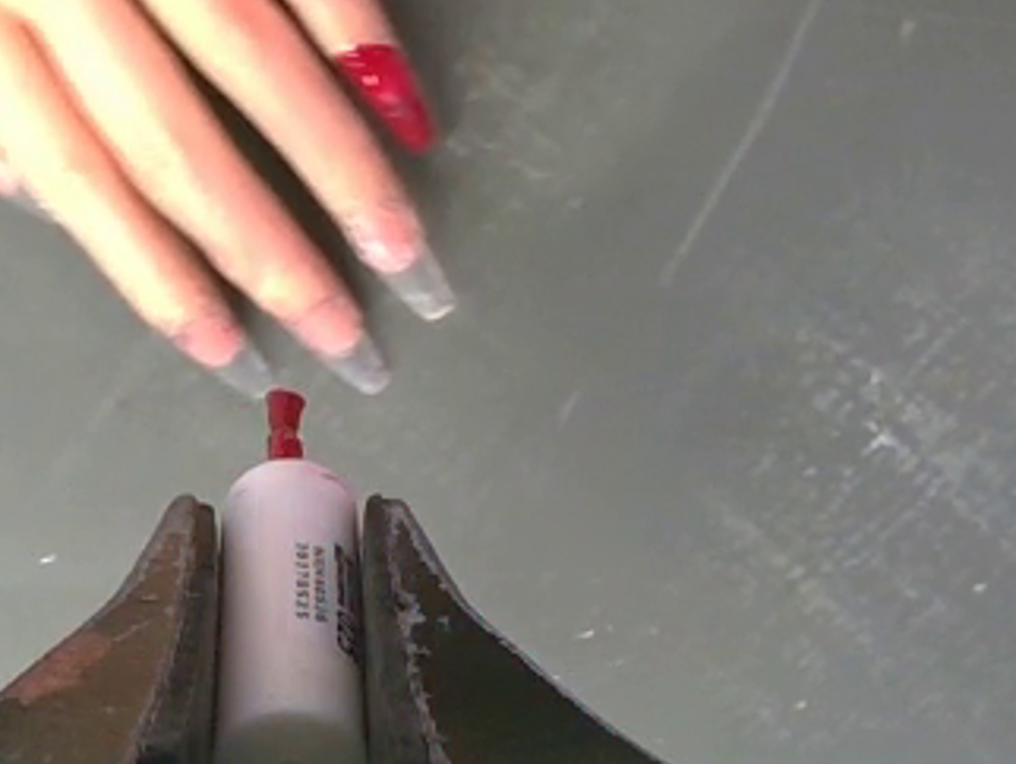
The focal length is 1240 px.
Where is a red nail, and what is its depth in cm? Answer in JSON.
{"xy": [380, 71], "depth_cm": 20.1}
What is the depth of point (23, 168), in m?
0.22
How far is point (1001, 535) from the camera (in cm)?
21.3
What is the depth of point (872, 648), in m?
0.22
